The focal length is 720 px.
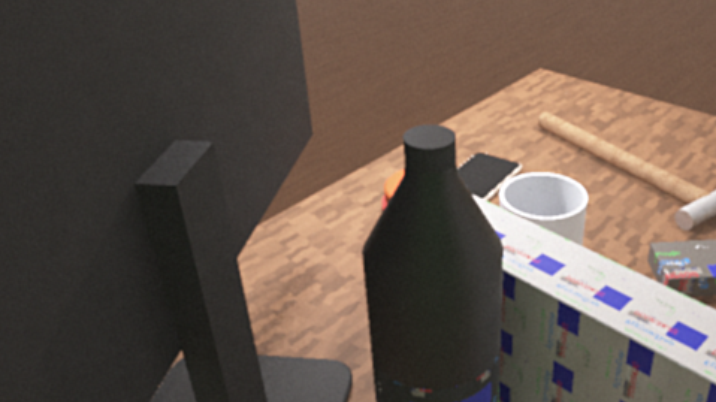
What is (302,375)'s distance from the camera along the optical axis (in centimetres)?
67.3

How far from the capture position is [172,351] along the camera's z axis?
0.507 metres

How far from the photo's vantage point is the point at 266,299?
2.583 ft

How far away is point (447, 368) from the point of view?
43.9 centimetres

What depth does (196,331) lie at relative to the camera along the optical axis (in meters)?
0.503

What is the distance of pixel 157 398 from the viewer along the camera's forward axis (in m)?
0.671

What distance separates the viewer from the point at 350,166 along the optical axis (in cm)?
235.3

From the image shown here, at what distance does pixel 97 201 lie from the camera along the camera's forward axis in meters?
0.415
